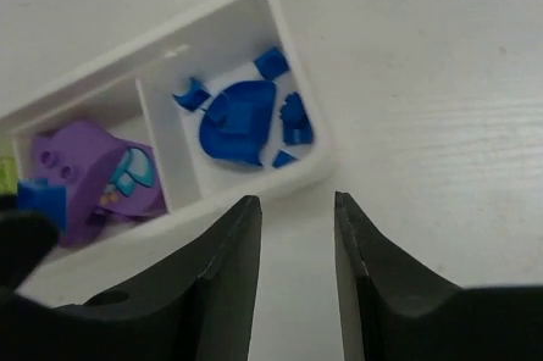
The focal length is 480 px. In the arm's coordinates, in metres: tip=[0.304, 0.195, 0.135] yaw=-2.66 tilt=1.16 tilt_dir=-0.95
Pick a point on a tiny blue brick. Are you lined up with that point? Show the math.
Tiny blue brick: pixel (271, 65)
Where the gripper would land if lowered vertically: (367, 233)
Offset right in the picture ≈ -0.046 m
Offset up in the picture ≈ 0.093 m
Picture right, in the arm's axes = (cos(yaw), sin(yaw)) = (cos(-2.66), sin(-2.66)) = (-0.886, -0.463)
Picture up, in the arm's axes = (-sin(yaw), cos(yaw)) = (0.463, -0.886)
Move = offset right × picture right + offset up × picture up = -0.046 × (-0.886, -0.463) + 0.093 × (0.463, -0.886) = (0.084, -0.061) m
New position = tip + move = (0.304, 0.195) + (0.084, -0.061) = (0.388, 0.134) m
Length of the move = √(0.084² + (-0.061)²) = 0.104 m
Lined up (within 0.02 m)? 0.104 ≥ 0.02, so no
